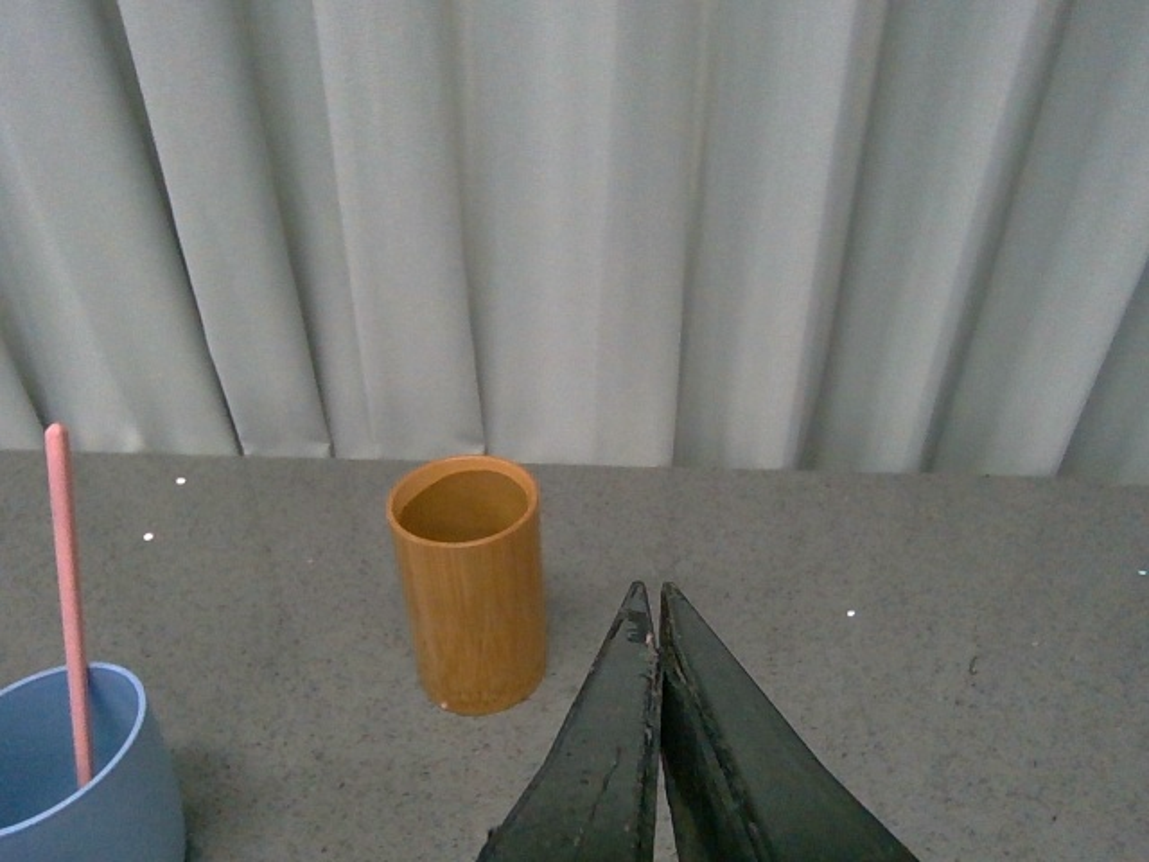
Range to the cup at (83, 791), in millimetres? Its depth is about 258 millimetres.
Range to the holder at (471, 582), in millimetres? Its depth is about 360 millimetres.
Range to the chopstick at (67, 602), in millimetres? Its depth is about 270 millimetres.
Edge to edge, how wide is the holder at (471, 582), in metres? Approximately 0.075 metres.
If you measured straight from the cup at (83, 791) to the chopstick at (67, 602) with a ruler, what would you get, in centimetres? 6.9 centimetres
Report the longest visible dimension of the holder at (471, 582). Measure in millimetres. It comes to about 150 millimetres.
